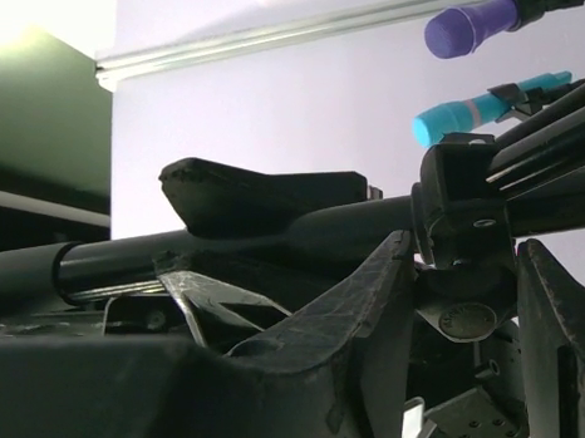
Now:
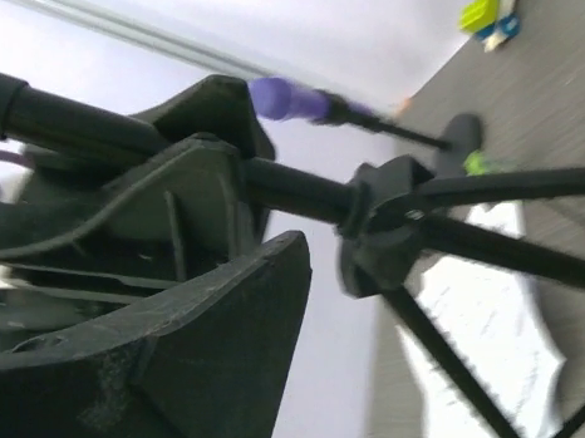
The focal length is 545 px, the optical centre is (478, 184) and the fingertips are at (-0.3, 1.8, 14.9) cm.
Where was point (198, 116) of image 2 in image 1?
[202, 209]
